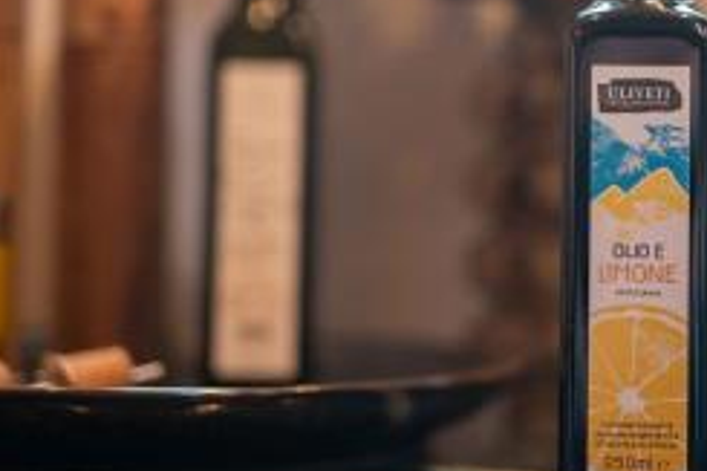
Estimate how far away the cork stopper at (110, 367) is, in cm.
79.0
